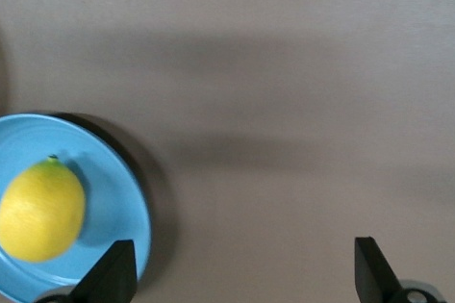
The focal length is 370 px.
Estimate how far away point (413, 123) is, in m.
0.30
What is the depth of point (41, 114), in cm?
31.6
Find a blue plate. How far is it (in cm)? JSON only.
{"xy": [11, 143], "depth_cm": 34.6}
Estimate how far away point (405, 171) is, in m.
0.31
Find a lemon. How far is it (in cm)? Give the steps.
Pixel: (40, 212)
Endpoints: (10, 183), (71, 245)
Span in the image = sqrt((71 - 10)^2 + (245 - 183)^2) = 87 px
Physical span: about 7.3 cm
Depth = focal length * physical span / span in the image = 370 * 7.3 / 87 = 31.0 cm
